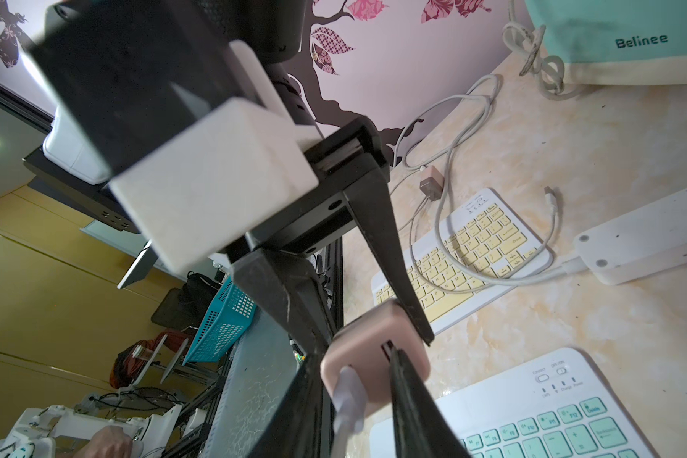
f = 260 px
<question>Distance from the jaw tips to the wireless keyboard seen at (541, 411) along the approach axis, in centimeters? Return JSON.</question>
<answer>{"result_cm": 6.6}</answer>
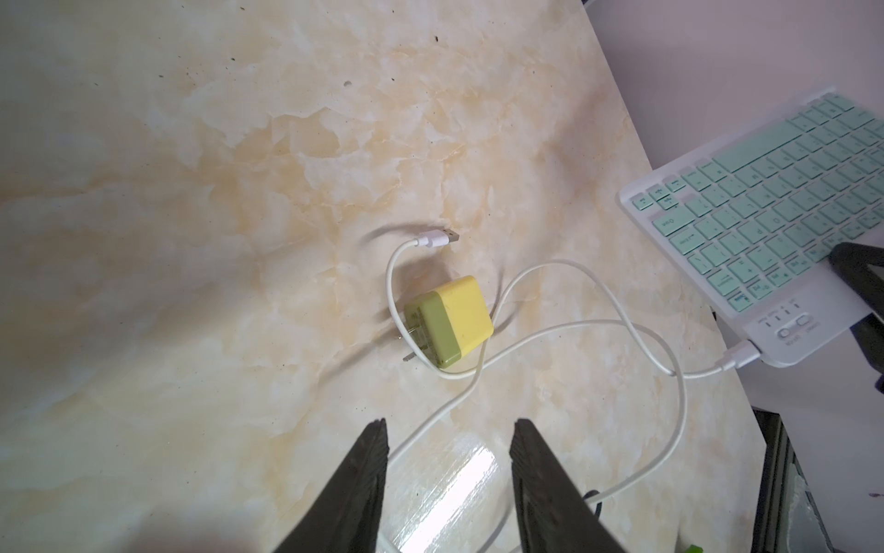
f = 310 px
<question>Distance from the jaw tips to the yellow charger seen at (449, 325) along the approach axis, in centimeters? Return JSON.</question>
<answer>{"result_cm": 8.8}</answer>
